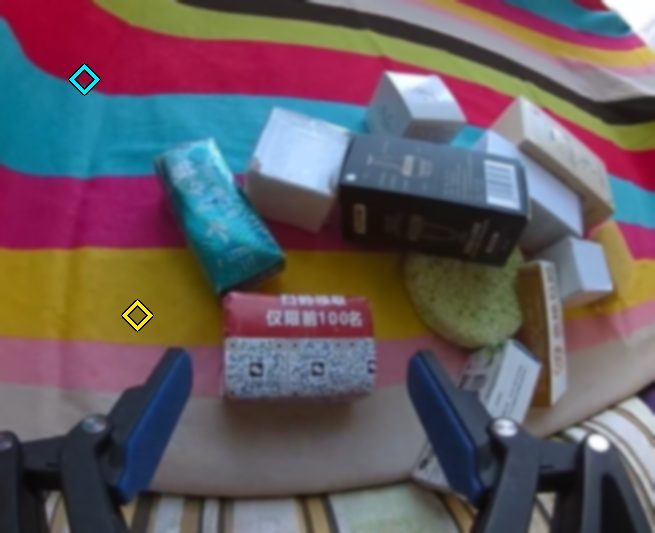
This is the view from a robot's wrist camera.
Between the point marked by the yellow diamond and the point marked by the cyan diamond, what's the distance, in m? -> 0.151 meters
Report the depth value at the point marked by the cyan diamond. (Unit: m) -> 0.157 meters
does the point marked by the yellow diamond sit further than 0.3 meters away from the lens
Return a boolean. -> false
